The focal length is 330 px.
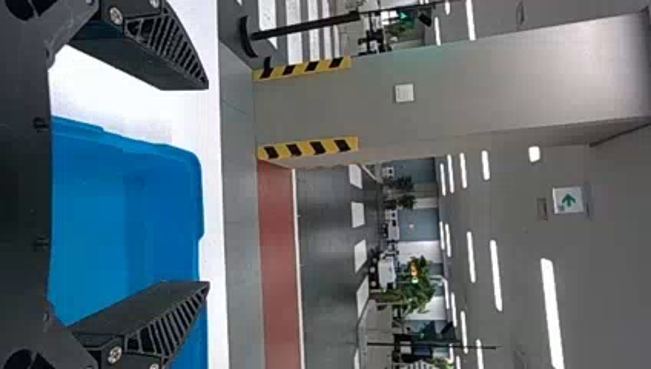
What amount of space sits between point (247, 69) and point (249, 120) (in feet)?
1.314

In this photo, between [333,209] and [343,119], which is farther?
[333,209]

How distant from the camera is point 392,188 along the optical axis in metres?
11.040

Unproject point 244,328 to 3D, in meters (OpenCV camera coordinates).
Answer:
(-0.577, 0.976, 2.231)

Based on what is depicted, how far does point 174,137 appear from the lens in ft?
1.793

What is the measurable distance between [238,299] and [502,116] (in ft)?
6.960

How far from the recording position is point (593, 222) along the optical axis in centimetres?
283.1

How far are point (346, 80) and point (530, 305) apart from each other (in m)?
4.015

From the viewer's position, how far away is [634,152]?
7.442 ft

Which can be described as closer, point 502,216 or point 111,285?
point 111,285

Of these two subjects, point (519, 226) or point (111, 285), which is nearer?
point (111, 285)

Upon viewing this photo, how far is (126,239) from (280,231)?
271.0 cm

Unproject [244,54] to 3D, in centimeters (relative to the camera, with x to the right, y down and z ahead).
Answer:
(-66.3, -99.2, 256.8)

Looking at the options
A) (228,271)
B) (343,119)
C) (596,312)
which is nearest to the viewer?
(228,271)

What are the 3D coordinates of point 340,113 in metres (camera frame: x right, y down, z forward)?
(0.069, -0.517, 2.465)

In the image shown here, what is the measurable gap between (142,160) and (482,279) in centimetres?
774.4

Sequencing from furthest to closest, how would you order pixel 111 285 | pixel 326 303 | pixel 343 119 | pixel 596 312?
1. pixel 326 303
2. pixel 596 312
3. pixel 343 119
4. pixel 111 285

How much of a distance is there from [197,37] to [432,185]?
10720 mm

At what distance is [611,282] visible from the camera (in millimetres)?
2634

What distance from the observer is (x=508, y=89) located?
86.96 inches

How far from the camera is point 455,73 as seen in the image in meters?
2.301

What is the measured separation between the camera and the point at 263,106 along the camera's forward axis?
2611 millimetres

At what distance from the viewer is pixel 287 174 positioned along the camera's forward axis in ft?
11.195
